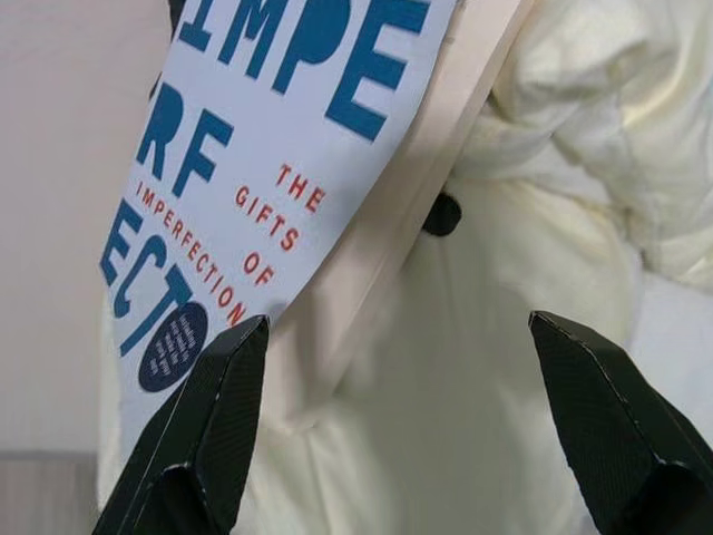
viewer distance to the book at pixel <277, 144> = 0.148 m
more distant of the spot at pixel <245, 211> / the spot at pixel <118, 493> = The spot at pixel <245, 211>
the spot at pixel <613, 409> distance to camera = 0.078 m
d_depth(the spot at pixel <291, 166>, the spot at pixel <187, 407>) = 0.069 m
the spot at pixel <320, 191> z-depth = 0.139 m
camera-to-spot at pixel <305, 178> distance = 0.143 m
